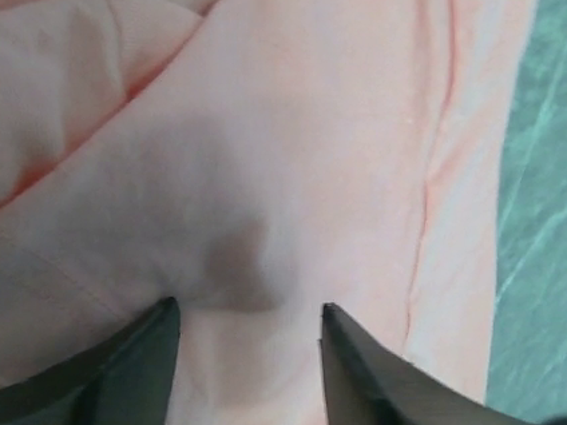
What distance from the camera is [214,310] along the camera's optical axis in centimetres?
16.1

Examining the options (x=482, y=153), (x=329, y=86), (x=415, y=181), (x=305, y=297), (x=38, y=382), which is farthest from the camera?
(x=482, y=153)

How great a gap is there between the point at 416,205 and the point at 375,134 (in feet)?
0.156

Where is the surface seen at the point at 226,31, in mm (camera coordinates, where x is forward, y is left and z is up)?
(135, 14, 46)

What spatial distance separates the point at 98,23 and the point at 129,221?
46mm

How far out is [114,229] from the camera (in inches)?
5.03

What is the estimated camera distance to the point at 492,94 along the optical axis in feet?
0.779

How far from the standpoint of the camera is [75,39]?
110 millimetres

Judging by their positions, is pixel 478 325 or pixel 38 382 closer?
pixel 38 382

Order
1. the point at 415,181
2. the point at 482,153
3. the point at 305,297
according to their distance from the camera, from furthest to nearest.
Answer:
the point at 482,153, the point at 415,181, the point at 305,297

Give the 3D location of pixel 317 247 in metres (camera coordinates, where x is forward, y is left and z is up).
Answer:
(0.186, -0.012, -0.013)

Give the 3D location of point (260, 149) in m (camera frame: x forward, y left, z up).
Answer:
(0.154, 0.007, 0.018)

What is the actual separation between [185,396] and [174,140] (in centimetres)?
8.2

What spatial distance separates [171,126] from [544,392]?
47.6 centimetres

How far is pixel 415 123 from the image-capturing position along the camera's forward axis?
203mm

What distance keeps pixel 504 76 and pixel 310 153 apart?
0.121 m

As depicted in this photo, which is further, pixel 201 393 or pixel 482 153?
pixel 482 153

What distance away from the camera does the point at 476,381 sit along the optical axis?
1.034 ft

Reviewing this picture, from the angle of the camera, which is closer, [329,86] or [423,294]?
[329,86]

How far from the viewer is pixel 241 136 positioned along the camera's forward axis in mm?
147

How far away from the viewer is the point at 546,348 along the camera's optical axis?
0.432 meters

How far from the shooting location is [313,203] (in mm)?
178
